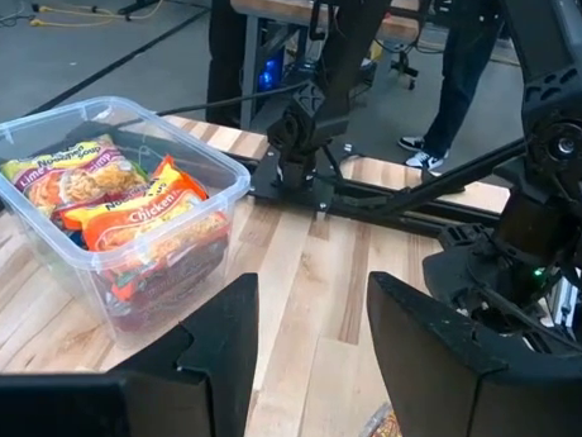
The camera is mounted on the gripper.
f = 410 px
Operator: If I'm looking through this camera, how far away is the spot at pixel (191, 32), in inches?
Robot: Estimated at 152.4 inches.
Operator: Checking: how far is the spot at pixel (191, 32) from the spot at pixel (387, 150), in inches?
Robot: 97.1 inches or so.
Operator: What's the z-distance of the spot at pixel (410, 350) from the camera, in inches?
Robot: Its depth is about 3.2 inches.
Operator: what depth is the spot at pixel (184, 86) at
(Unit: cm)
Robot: 295.3 centimetres.
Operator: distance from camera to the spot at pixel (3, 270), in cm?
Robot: Close to 46.4 centimetres.
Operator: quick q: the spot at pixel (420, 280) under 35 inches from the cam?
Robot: Yes
